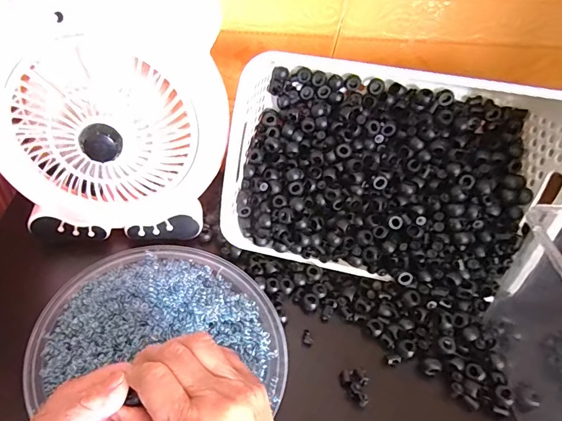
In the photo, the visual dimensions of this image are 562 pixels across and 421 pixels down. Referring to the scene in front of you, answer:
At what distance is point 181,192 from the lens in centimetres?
44.3

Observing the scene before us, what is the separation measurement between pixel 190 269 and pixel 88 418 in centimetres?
21.4

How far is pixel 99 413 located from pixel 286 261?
273 mm

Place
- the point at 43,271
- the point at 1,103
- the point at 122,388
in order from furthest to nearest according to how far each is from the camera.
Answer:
the point at 43,271
the point at 1,103
the point at 122,388

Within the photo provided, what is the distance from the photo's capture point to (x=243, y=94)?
39.2 cm

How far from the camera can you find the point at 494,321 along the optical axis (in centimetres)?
45.6

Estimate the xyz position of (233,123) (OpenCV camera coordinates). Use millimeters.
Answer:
(-50, -86, 406)

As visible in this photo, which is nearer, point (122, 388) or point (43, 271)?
point (122, 388)

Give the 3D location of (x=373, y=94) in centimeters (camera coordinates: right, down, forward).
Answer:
(9.6, -12.5, 48.0)

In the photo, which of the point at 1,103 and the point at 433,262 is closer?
the point at 1,103

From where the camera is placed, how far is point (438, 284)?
45.5 centimetres

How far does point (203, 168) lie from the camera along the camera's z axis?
436 millimetres

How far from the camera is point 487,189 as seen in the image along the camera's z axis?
451mm

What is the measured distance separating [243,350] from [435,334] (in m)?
0.188

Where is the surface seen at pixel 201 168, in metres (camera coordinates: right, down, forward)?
(-0.088, -0.045, 0.435)

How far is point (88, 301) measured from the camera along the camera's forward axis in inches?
14.65

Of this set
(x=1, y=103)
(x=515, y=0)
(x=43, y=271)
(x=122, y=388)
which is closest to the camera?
(x=122, y=388)

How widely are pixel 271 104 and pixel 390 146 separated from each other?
143mm

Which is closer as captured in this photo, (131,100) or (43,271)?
(131,100)

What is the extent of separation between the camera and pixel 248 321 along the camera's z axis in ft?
1.309

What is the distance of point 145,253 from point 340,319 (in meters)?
0.222

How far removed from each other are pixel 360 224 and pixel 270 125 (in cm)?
15.1

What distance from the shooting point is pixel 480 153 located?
46.9 cm
